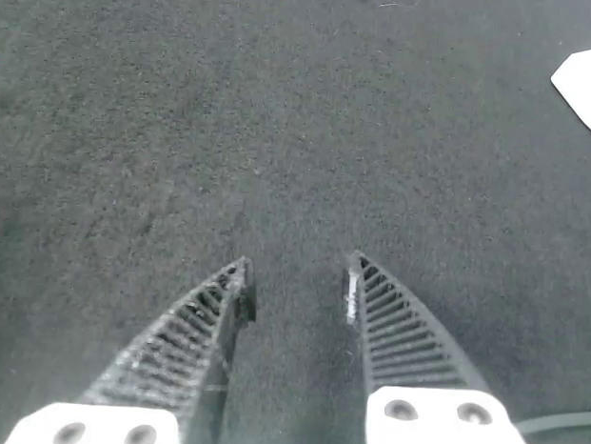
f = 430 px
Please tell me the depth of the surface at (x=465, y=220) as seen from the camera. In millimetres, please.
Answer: Approx. 200 mm.
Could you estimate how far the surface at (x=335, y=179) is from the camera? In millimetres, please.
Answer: Approx. 203 mm.
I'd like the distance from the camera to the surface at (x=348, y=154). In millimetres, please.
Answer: Approx. 210 mm.
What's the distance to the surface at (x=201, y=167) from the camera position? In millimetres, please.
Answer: Approx. 198 mm.
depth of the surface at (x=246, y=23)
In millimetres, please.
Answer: Approx. 245 mm.
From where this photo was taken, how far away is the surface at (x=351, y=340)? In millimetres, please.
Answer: Approx. 170 mm.
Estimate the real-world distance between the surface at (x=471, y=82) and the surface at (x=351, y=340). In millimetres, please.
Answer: Approx. 161 mm.
